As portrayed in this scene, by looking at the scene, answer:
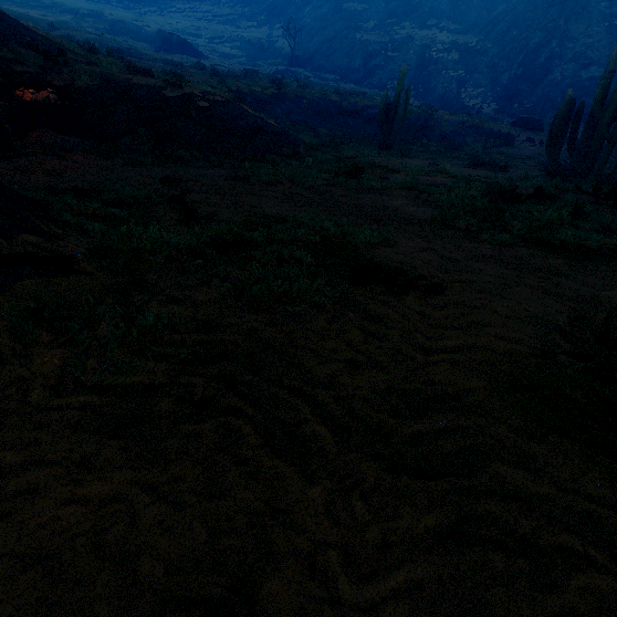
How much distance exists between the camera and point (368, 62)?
1930 inches

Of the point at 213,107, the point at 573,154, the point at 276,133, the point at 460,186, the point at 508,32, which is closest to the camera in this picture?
the point at 460,186

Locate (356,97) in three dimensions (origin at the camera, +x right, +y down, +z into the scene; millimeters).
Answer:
(3929, -17593, 29755)

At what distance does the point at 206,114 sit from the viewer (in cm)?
1230

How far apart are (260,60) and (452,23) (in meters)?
31.1

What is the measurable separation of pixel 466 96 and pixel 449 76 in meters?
5.01

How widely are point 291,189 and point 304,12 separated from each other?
80129mm

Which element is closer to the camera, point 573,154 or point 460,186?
point 460,186

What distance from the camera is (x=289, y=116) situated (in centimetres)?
2352

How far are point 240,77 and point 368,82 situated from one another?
25.3 meters

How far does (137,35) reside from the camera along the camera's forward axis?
4978 cm

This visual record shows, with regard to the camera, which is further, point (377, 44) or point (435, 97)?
point (377, 44)

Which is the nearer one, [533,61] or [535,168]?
[535,168]

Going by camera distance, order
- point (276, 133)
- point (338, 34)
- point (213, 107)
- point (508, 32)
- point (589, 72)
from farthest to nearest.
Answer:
1. point (338, 34)
2. point (508, 32)
3. point (589, 72)
4. point (276, 133)
5. point (213, 107)

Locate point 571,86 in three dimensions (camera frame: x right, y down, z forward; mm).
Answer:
(27619, -23494, 38328)

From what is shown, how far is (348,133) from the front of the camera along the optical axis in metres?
25.1

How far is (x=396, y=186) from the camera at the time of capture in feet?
30.5

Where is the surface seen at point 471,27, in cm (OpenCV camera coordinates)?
(2438, -4244, 5434)

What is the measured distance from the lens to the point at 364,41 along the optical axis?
52374 mm

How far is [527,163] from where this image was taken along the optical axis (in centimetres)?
2265

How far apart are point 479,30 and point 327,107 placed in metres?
43.0

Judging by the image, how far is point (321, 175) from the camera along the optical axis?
1024cm

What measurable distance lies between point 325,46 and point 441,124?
39.5 m
